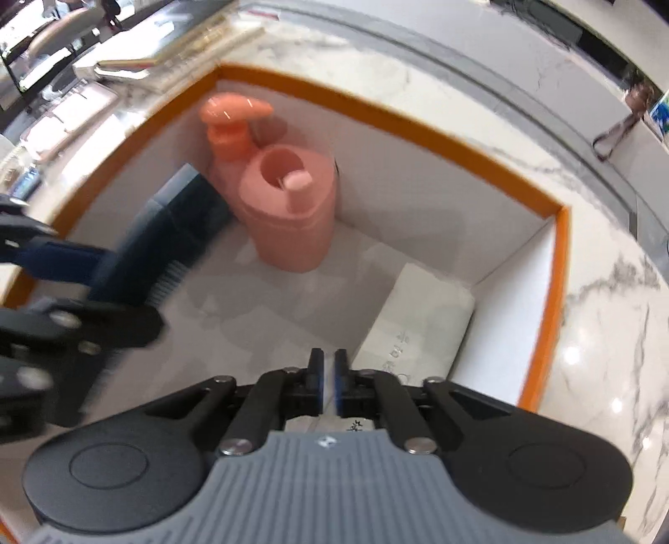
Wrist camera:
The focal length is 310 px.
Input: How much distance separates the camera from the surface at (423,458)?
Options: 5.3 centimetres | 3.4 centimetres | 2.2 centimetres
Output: 5.3 centimetres
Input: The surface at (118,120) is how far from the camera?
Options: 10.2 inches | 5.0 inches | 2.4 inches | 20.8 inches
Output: 10.2 inches
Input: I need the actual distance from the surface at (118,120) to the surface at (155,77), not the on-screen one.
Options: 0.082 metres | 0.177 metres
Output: 0.082 metres
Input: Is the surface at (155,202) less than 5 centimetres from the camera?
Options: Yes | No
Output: No
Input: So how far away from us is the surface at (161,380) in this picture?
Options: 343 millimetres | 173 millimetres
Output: 173 millimetres
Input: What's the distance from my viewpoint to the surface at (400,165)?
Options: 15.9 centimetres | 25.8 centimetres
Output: 15.9 centimetres
